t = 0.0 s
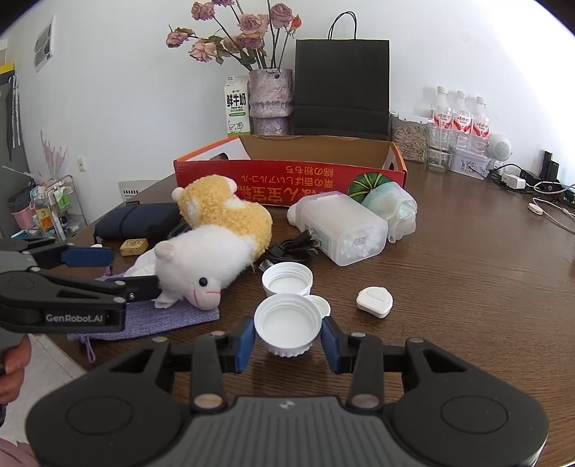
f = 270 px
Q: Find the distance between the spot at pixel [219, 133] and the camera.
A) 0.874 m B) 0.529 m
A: A
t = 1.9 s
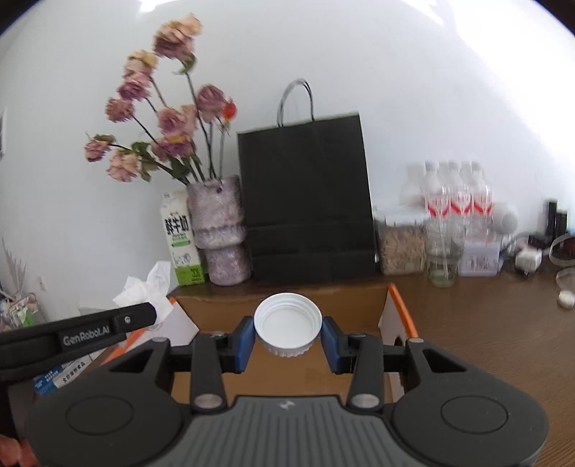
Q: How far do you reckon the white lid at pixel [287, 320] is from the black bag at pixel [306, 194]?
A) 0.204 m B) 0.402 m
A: B
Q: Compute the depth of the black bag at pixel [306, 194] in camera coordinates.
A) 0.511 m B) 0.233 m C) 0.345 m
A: A
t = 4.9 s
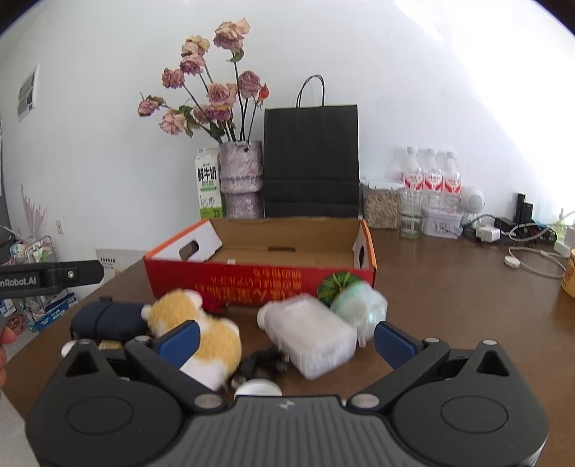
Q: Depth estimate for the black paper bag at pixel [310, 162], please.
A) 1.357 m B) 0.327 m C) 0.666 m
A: C
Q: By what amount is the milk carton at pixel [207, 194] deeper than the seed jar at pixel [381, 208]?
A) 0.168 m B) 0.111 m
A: B
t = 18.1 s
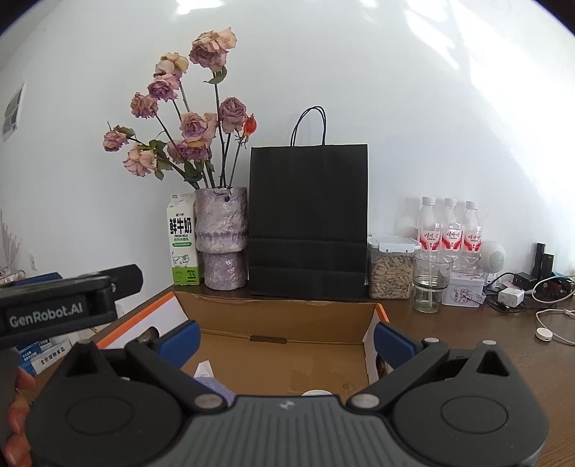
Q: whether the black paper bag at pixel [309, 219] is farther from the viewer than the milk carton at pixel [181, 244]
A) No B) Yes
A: A
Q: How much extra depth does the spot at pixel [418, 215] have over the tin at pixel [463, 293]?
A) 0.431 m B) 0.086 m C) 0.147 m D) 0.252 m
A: B
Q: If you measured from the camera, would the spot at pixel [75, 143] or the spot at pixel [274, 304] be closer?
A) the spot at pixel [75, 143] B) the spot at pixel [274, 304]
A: B
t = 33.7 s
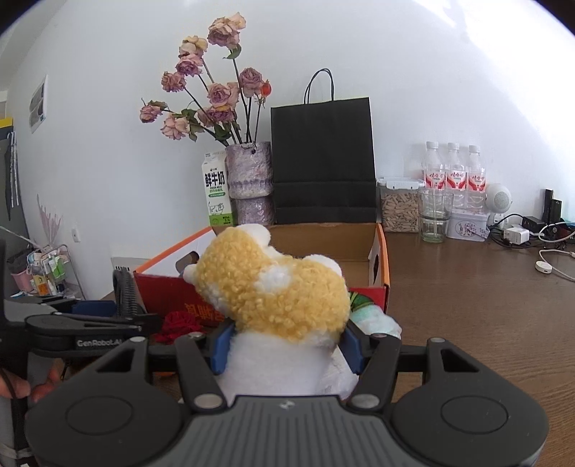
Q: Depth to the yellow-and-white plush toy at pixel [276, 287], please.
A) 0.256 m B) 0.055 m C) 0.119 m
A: C
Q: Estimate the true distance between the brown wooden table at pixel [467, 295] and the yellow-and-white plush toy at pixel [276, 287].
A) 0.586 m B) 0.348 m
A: B
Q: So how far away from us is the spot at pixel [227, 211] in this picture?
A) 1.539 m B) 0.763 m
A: B
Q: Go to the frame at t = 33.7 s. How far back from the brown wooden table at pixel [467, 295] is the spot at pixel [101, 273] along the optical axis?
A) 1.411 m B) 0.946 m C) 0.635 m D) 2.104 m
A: B
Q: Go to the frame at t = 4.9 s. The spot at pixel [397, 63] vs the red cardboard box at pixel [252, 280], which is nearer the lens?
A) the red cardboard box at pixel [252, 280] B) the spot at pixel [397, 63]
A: A
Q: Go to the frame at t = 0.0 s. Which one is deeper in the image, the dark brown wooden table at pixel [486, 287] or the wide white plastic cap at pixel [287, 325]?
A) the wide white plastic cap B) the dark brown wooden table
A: B
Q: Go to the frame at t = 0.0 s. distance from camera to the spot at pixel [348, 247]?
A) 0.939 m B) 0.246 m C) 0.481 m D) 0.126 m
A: B
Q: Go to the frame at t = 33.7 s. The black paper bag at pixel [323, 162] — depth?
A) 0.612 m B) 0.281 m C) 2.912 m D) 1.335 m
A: A
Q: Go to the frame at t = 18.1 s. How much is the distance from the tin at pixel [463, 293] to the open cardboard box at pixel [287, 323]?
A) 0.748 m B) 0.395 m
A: B
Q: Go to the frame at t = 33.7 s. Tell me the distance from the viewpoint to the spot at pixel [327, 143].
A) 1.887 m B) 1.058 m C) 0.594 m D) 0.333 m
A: C
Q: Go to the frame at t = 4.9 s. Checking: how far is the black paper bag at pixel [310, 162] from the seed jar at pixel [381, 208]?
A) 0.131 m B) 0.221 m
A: B
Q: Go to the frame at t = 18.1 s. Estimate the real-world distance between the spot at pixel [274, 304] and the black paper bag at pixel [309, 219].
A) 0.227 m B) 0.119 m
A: A
